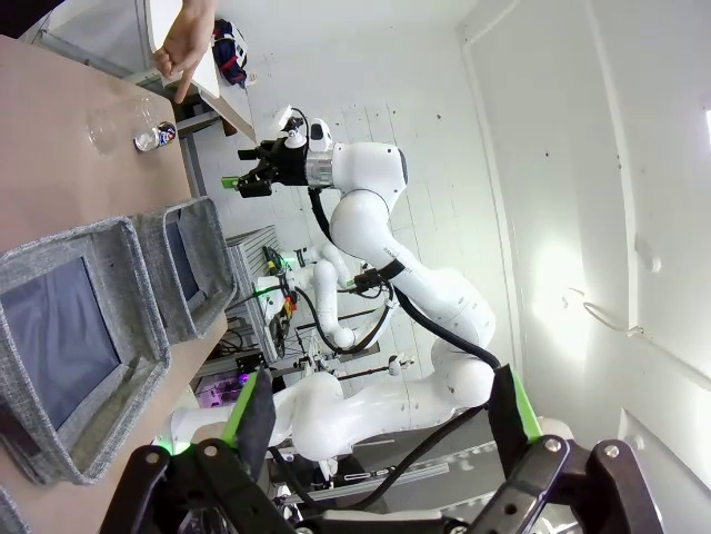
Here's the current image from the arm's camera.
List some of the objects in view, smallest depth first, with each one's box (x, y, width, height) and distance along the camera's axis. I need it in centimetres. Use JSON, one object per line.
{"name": "gray felt storage bin", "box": [0, 217, 169, 267], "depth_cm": 41.6}
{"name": "silver soda can", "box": [134, 121, 43, 30], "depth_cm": 70.4}
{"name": "gray felt storage bin", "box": [133, 197, 104, 147], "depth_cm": 81.9}
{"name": "dark blue backpack", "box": [212, 19, 35, 69], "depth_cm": 192.5}

